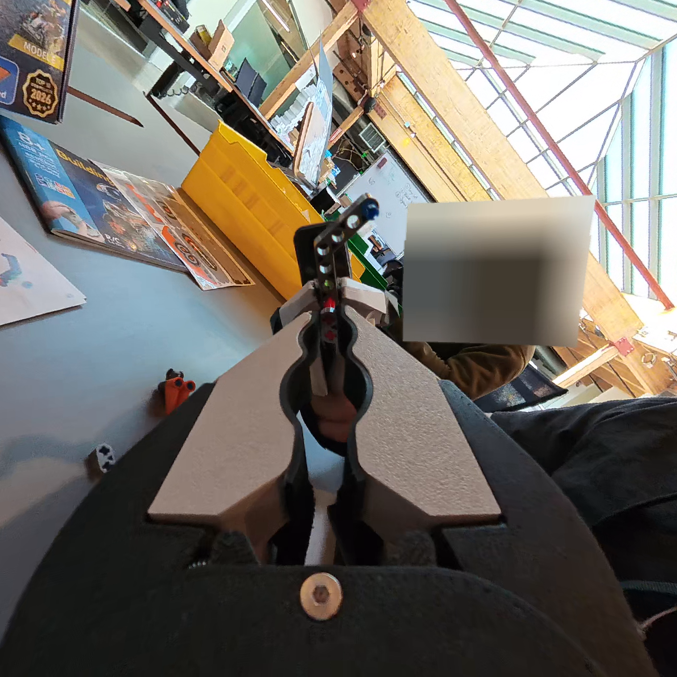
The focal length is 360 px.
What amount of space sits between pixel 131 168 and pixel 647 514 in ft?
1.907

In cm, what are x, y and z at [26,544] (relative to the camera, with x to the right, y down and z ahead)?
(-11.1, 7.4, 12.5)

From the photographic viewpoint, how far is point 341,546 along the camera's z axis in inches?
9.88

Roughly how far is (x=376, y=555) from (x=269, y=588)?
22.5 centimetres

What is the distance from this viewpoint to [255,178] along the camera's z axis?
48.5 centimetres

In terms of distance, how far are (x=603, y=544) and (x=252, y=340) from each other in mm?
329

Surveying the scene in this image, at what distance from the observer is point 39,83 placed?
26.4cm

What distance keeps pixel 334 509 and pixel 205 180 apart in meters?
0.449

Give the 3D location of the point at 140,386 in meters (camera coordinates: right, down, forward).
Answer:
(-0.119, 0.030, 0.213)

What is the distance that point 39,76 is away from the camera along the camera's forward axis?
262 millimetres

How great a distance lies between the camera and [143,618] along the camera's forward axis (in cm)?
4.7

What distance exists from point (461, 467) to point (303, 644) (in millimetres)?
42

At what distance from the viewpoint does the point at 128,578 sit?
0.178 ft

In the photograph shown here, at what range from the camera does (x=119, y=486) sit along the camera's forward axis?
68mm

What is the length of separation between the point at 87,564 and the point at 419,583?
2.05 inches

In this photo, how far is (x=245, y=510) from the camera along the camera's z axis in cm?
6.5

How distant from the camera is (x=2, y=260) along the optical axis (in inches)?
7.62

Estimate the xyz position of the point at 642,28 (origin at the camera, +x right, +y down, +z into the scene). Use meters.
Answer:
(3.943, -4.012, 4.839)
